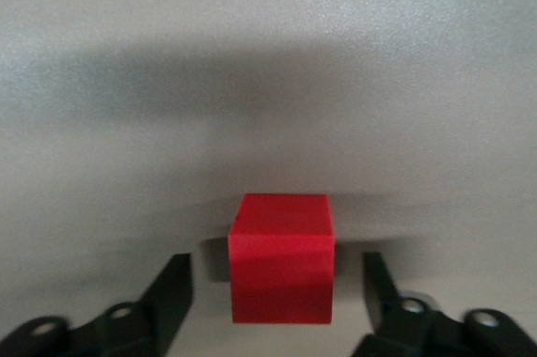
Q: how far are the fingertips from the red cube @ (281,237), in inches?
1.9
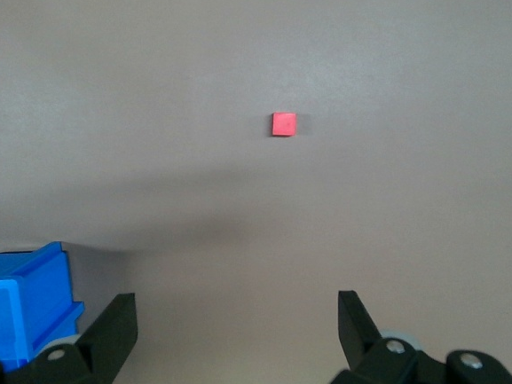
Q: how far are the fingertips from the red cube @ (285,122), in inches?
15.9
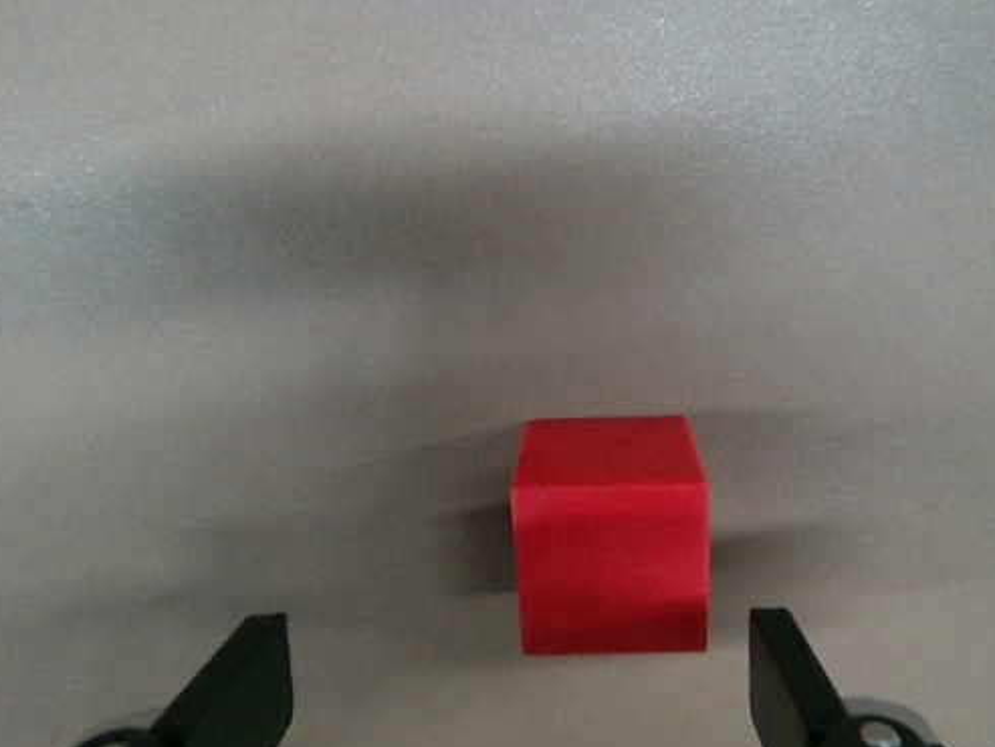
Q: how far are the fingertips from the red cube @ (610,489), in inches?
1.7
